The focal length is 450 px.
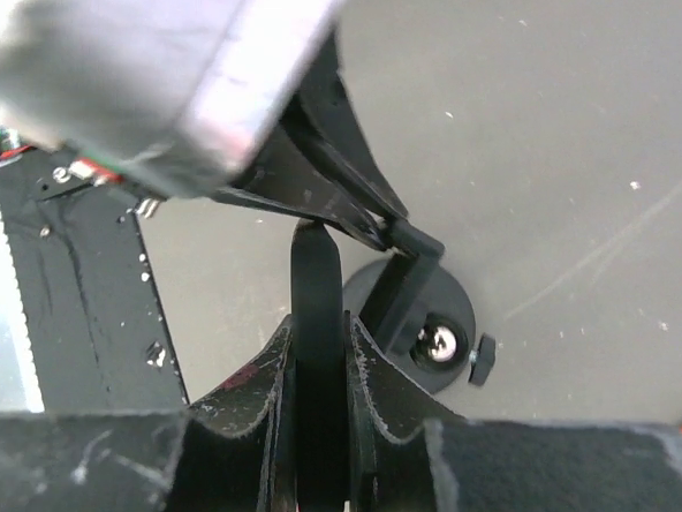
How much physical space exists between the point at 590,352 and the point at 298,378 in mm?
323

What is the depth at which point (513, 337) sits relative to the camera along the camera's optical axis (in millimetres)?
354

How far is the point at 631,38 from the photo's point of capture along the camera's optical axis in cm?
38.4

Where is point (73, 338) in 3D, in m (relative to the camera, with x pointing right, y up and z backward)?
(-0.225, -0.069, -0.374)

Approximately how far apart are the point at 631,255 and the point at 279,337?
0.344m

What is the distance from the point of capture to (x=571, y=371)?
13.66 inches

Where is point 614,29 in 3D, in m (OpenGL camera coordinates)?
(0.234, 0.194, -0.386)

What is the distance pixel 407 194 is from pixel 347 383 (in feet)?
0.959

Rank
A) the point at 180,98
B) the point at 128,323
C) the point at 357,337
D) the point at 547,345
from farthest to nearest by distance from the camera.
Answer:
the point at 128,323
the point at 547,345
the point at 357,337
the point at 180,98

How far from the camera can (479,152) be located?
379mm

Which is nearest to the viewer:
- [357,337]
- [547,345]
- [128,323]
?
[357,337]

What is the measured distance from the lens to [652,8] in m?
0.387

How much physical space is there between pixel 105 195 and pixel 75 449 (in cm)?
41.6

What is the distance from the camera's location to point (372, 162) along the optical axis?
0.155 metres

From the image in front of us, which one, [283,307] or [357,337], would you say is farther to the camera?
[283,307]

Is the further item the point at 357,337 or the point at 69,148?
the point at 357,337

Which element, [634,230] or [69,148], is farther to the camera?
[634,230]

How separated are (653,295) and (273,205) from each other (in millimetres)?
350

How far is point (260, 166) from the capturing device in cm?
10.7

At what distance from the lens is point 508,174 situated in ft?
1.228

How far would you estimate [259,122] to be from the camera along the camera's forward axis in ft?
0.289

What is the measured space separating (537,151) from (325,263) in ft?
1.071

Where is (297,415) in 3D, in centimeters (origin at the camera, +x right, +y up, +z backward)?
(-0.9, -3.5, -9.7)
